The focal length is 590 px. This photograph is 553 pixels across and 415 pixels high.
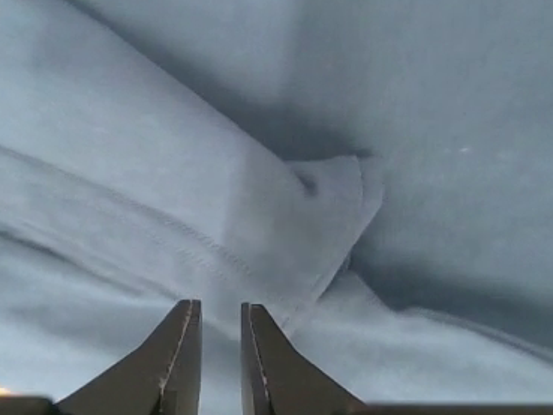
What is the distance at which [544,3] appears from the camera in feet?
0.499

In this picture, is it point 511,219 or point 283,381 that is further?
point 511,219

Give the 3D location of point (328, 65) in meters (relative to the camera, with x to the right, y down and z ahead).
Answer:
(0.014, -0.039, 0.167)

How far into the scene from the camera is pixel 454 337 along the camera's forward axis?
16.9cm

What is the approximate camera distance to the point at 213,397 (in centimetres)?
19.1

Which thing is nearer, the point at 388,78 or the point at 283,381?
the point at 283,381

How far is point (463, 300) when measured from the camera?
0.177 meters

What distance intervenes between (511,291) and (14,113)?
6.31 inches

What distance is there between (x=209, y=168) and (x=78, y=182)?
1.82 inches

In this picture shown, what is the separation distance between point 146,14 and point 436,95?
8.7 cm

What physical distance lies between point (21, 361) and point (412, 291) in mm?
138

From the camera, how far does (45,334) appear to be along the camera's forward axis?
19.4 centimetres

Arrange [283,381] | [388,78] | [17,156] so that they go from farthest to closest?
[17,156] > [388,78] > [283,381]

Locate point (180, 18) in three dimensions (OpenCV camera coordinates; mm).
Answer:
(-28, -55, 174)

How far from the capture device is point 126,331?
19.0cm

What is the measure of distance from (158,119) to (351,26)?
0.193 ft

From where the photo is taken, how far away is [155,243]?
7.14 inches

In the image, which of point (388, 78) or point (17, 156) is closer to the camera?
point (388, 78)

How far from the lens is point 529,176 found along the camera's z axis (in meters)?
0.165

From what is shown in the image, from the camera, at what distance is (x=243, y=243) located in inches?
6.82

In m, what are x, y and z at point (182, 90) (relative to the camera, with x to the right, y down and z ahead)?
(-0.027, -0.033, 0.169)

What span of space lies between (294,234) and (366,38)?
2.24 inches

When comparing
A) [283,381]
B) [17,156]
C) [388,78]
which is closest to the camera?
[283,381]
